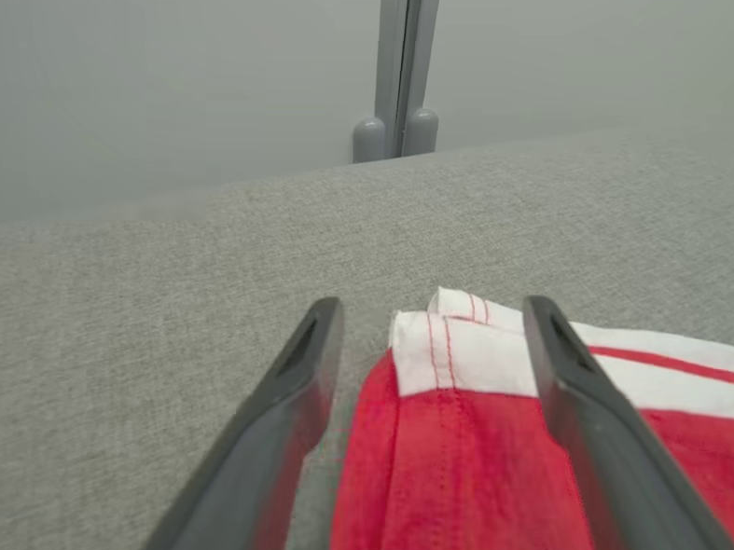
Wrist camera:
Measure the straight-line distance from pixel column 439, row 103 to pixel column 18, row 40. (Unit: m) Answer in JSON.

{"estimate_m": 0.396}

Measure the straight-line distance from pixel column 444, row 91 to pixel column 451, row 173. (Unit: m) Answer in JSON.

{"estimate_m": 0.354}

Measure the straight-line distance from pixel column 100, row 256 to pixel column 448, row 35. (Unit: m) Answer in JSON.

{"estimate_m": 0.449}

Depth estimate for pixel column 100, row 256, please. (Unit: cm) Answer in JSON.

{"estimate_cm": 18.7}

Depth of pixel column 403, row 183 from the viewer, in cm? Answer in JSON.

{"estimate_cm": 23.1}

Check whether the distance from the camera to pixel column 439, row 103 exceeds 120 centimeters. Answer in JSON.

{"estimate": false}

